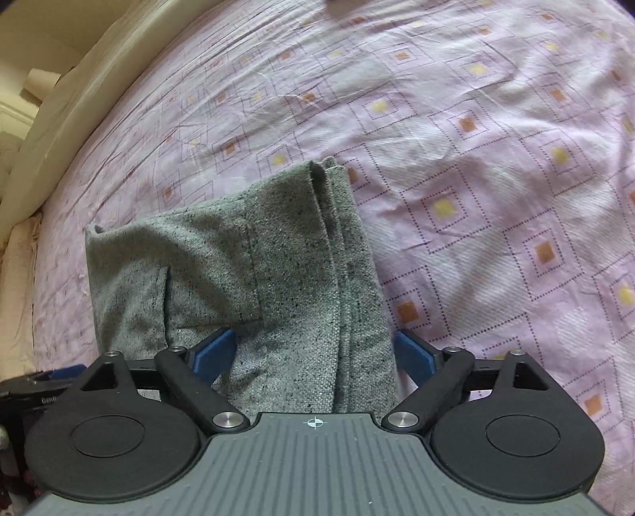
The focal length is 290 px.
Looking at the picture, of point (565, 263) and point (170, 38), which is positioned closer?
point (565, 263)

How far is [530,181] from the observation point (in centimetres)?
12.0

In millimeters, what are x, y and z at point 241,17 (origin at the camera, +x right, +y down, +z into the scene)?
(-108, -368, 314)

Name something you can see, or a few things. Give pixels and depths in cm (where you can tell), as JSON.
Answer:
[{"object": "cream padded headboard", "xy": [59, 131]}, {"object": "bed", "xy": [495, 167], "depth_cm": 13.0}]

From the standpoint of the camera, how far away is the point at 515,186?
0.124 meters

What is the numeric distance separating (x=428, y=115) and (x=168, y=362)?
0.605 ft

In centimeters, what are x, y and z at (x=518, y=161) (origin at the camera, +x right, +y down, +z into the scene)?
(11.0, -5.6, 12.4)

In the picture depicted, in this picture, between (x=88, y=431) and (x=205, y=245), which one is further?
(x=205, y=245)

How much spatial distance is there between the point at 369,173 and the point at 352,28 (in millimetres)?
169

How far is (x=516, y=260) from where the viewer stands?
0.119 metres

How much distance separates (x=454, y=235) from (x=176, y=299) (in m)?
0.158

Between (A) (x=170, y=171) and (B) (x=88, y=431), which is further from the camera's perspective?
(A) (x=170, y=171)

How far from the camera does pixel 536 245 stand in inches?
4.54

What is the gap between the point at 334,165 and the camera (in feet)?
0.559

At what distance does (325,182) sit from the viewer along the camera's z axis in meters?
0.141

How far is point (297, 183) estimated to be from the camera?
0.451ft

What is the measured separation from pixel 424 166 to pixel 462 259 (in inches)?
2.17

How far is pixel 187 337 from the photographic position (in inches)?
6.16
